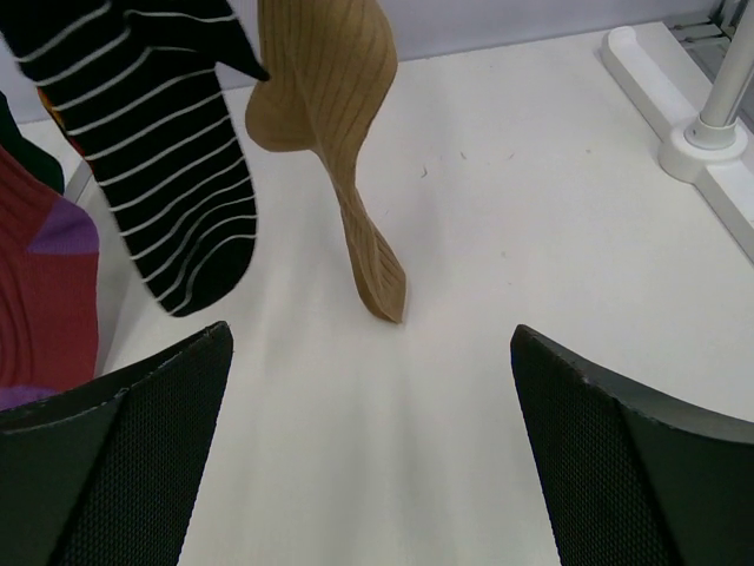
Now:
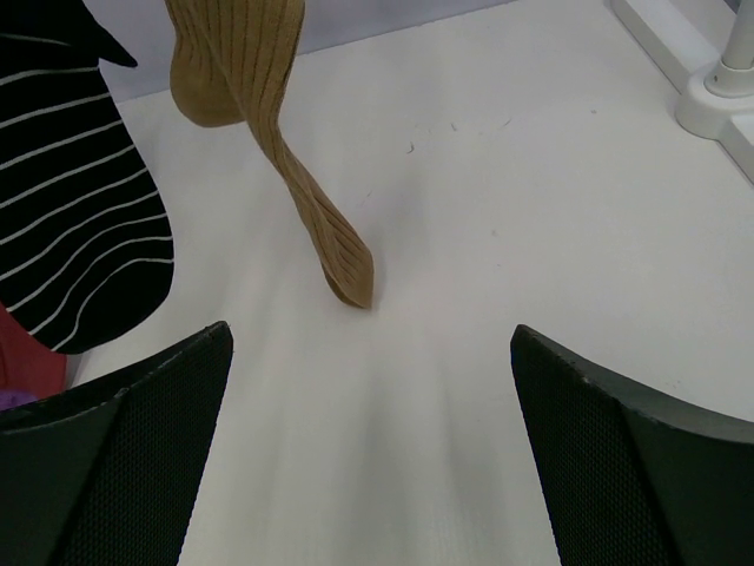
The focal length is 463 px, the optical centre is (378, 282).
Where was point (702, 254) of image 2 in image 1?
[684, 281]
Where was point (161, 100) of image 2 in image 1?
hidden
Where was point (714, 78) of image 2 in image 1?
[693, 131]
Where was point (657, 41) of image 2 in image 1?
[643, 94]
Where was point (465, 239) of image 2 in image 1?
[479, 259]
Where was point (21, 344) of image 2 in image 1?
[53, 342]
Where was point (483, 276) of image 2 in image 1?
[496, 293]
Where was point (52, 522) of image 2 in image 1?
on the gripper
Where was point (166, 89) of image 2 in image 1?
hidden
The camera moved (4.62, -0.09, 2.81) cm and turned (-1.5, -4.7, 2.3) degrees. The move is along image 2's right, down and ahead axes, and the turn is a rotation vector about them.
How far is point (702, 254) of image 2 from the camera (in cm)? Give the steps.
Match in image 1: (684, 281)
Lens distortion: small
Without the rotation = (684, 281) rotated by (1.5, 4.7, -2.3) degrees = (742, 255)
Parallax in x = 742 − 702 = 40 px
Pixels from centre = 742 − 378 = 364 px
Depth = (focal length × move right − pixels from centre × move ahead) ÷ parallax = (463 × 4.62 − 364 × 2.81) ÷ 40 = (2139.06 − 1022.84) ÷ 40 = 1116.22 ÷ 40 = 27.9 cm
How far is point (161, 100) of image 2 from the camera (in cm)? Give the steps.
Match in image 1: hidden, so can't triangulate
Depth ≈ 54.8 cm
